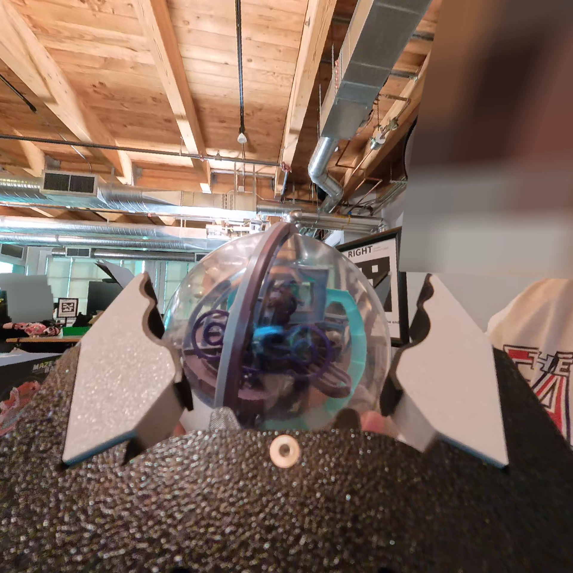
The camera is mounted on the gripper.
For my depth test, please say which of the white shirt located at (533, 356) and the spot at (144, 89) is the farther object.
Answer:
spot at (144, 89)
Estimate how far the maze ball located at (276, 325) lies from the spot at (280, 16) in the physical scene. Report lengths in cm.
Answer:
295.8
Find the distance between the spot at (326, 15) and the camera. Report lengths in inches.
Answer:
67.0
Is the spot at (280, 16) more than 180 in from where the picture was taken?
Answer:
no
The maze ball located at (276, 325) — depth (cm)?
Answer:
12.0
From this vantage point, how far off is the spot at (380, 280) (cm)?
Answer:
67.1
